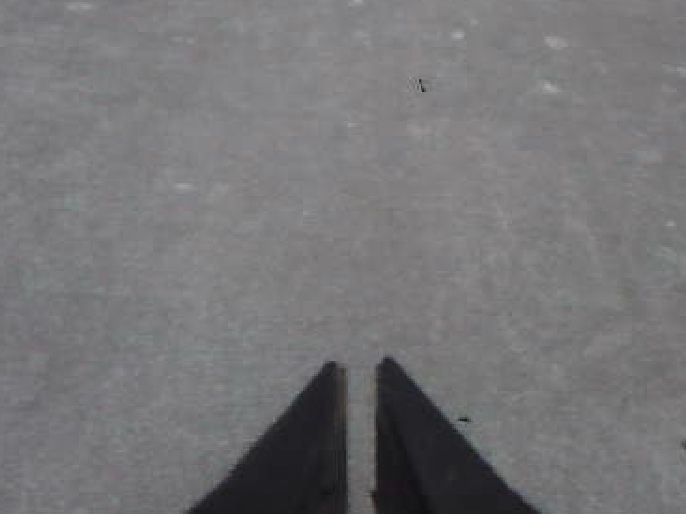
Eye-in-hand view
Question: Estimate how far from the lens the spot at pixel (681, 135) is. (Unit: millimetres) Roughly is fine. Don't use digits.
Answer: Four hundred fifty-four millimetres

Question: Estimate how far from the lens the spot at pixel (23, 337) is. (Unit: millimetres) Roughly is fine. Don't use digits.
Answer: Two hundred ninety-one millimetres

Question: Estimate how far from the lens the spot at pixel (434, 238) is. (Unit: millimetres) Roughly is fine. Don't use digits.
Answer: Three hundred fifty-eight millimetres

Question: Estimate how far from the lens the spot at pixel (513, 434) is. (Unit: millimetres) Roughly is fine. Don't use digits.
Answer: Two hundred seventy-seven millimetres

